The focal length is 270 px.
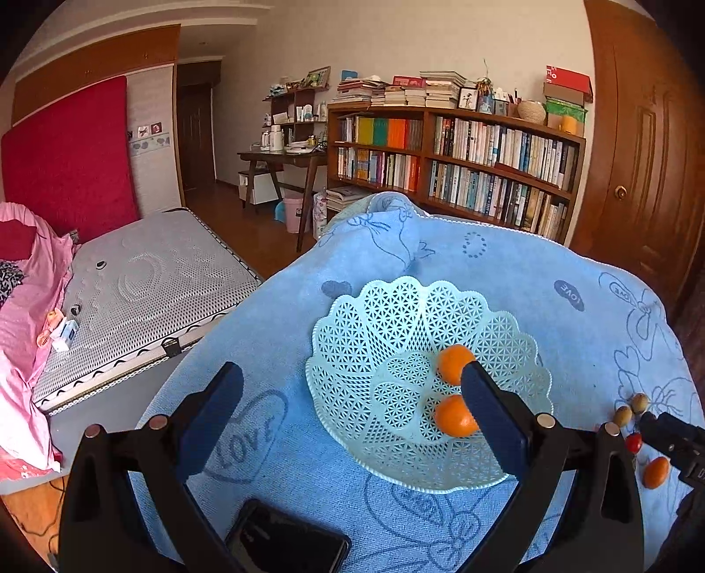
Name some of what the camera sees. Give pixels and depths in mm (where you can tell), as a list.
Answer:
- wooden door (639, 154)
- bookshelf (458, 163): 1178 mm
- black phone (287, 544)
- pale green lattice basket (353, 348): 250 mm
- mattress (145, 287): 944 mm

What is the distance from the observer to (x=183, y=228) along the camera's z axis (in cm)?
153.0

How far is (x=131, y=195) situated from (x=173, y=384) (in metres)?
3.127

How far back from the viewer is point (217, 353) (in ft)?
0.643

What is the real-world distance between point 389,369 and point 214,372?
16.0cm

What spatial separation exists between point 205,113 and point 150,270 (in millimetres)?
4760

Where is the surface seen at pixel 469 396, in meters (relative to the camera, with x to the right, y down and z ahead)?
(0.051, 0.046, 0.100)

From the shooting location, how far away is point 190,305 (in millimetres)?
885

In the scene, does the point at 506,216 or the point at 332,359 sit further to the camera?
the point at 506,216

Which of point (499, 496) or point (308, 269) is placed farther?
point (308, 269)

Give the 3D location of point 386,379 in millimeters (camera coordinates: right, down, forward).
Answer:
(35, 85, 244)

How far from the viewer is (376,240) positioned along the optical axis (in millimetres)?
362

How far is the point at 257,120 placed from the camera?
2.874 m

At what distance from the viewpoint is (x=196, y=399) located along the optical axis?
7.7 cm

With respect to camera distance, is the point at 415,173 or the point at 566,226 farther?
the point at 415,173

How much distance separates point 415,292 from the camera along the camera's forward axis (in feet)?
0.936

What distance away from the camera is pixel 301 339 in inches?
8.59

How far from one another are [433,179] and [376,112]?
0.603 m
